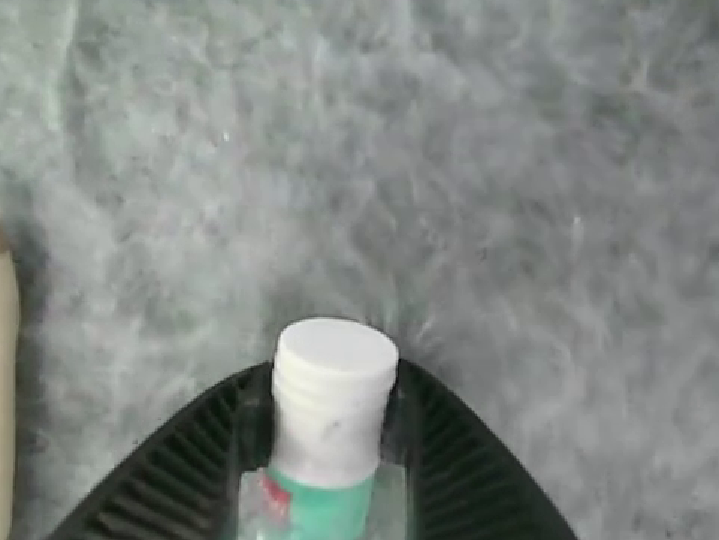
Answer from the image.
camera to the green-and-white tube located at <313, 525> distance pls
[metres] Round it.
Answer:
Approx. 0.12 m
how far between the green-and-white tube located at <313, 525> and the white cap located at <334, 359>
[metres] Round it.
Answer:
Approx. 0.03 m
Please tell me the depth of the white cap located at <334, 359> as seen from the camera. [metres] Round it.
Answer:
Approx. 0.11 m
i need the depth for the white-capped green tube located at <322, 456>
[metres] Round it.
Answer:
Approx. 0.11 m
